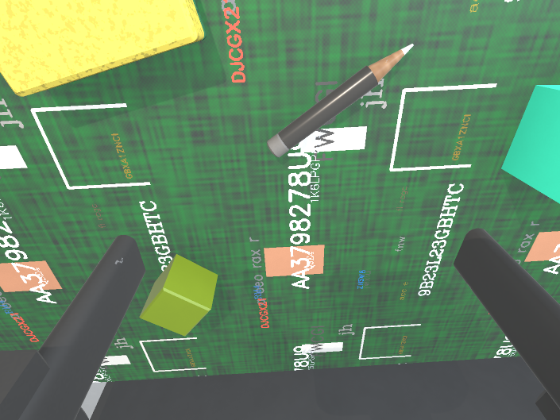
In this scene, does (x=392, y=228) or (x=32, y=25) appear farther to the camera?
(x=392, y=228)

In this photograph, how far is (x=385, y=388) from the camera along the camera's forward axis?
51.9 centimetres

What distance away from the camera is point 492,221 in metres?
0.207

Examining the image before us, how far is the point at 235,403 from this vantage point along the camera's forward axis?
0.508 meters

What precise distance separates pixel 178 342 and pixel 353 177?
20.9cm

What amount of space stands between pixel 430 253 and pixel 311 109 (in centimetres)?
14.4

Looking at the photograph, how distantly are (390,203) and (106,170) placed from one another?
0.586 ft

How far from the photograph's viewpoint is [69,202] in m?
0.187

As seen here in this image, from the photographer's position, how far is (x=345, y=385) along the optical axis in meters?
0.526

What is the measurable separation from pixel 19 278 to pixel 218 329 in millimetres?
153

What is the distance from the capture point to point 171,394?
1.725 feet

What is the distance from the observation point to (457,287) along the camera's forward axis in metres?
0.240

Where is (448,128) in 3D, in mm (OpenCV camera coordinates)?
(97, -47, 171)

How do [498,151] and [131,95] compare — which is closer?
[131,95]

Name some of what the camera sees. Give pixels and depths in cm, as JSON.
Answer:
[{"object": "block", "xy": [180, 296], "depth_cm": 18.7}, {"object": "marker", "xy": [334, 103], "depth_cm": 15.1}]

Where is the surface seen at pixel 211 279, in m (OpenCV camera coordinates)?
(-0.049, 0.050, 0.214)

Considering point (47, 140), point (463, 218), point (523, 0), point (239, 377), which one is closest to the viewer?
point (523, 0)

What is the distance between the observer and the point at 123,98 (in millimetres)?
156
